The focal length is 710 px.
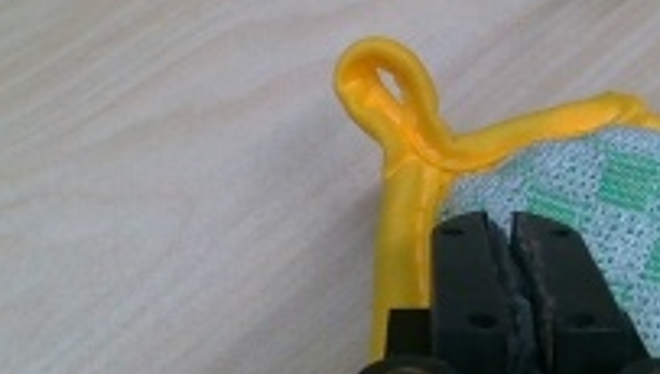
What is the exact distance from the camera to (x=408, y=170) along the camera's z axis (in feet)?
0.468

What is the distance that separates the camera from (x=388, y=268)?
0.132m

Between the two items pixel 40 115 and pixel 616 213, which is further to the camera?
pixel 40 115

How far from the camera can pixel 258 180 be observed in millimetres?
164

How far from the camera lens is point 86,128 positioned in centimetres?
17.4

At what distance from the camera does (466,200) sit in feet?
0.451

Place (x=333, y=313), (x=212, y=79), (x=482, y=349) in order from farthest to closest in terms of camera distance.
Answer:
(x=212, y=79) > (x=333, y=313) > (x=482, y=349)

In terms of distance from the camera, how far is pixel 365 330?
0.149 m

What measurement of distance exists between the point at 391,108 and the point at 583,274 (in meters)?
0.064

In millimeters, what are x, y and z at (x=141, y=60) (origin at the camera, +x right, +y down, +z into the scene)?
(-44, -30, 179)

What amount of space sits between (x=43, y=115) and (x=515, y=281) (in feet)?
0.408

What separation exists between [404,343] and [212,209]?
8.5 cm

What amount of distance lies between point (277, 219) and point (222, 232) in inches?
0.49

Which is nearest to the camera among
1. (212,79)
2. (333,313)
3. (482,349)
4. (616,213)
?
(482,349)

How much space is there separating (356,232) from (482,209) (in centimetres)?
3.4

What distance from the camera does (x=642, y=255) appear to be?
0.421ft

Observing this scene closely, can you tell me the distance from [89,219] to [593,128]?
0.367 feet

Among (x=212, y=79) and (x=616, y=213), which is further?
(x=212, y=79)

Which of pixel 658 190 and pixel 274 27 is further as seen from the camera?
pixel 274 27

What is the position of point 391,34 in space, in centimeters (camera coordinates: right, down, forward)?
(1.6, -3.7, 17.4)

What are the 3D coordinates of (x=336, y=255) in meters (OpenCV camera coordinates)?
(0.002, 0.015, 0.156)

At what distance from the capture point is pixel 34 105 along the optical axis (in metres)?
0.178

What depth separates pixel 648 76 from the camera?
16.3 centimetres
